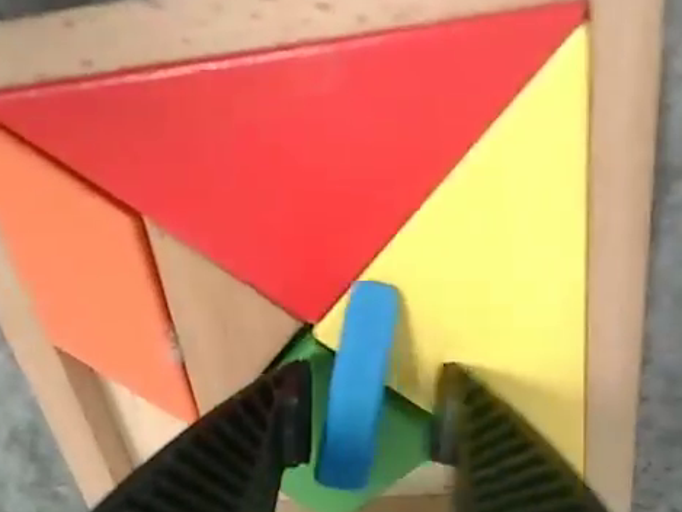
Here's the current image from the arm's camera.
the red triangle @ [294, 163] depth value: 109 millimetres
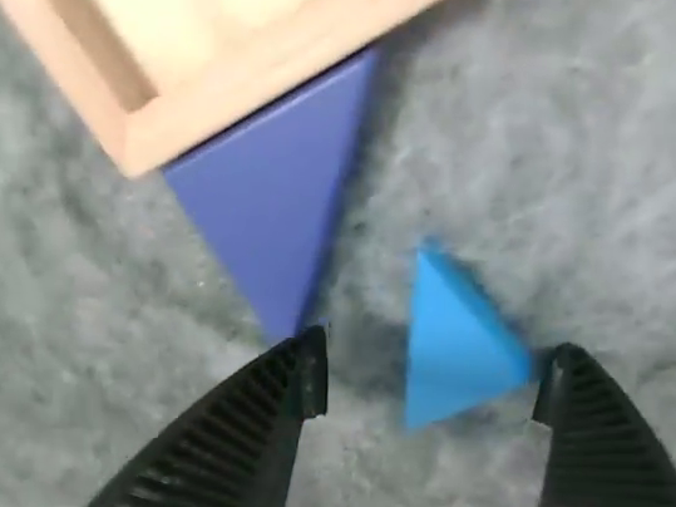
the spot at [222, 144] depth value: 107 millimetres
